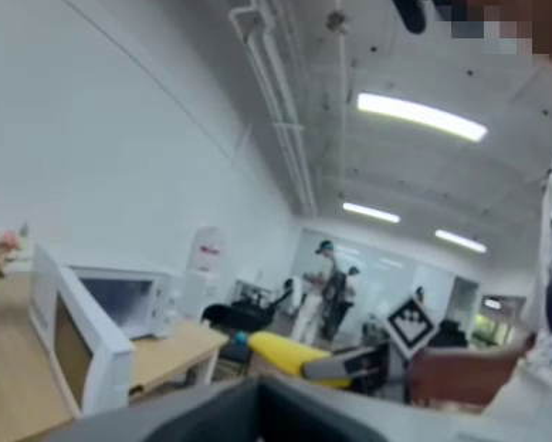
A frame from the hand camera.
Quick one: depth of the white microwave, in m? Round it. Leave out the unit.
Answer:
0.6
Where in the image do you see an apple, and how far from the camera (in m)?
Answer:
Apple not visible
